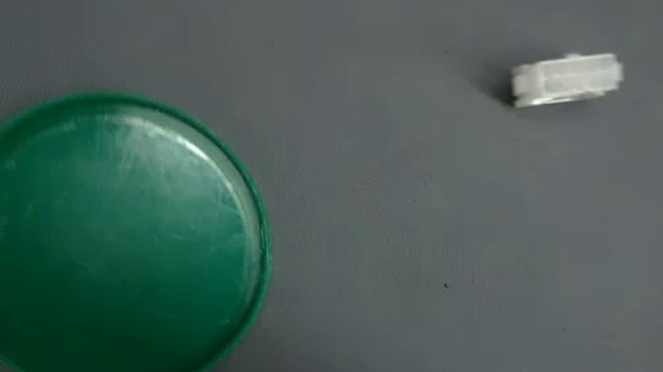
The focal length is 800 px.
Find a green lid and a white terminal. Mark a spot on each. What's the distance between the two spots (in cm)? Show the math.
Green lid: pixel (122, 246), depth ≈ 22.5 cm
White terminal: pixel (566, 79), depth ≈ 22.6 cm
Gap in the image plane ≈ 13.3 cm
Depth gap = 22.6 - 22.5 = 0.1 cm
Total distance = √(gap in the image plane² + depth gap²) = √(13.3² + 0.1²) = 13.3 cm
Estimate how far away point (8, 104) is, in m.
0.217
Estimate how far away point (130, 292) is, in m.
0.227
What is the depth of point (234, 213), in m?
0.231
